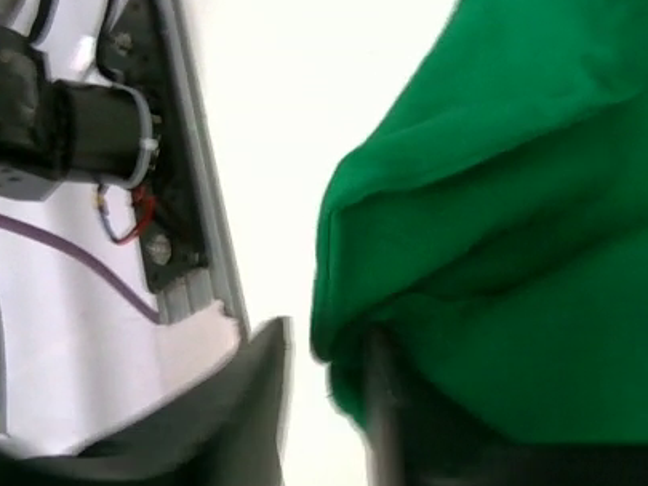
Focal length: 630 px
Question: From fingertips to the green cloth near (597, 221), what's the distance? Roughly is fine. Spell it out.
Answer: Three inches.

